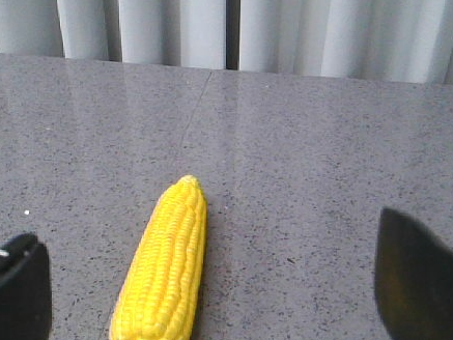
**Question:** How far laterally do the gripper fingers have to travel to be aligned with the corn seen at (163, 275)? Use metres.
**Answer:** left by 0.032

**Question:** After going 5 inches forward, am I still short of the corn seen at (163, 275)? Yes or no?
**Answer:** Yes

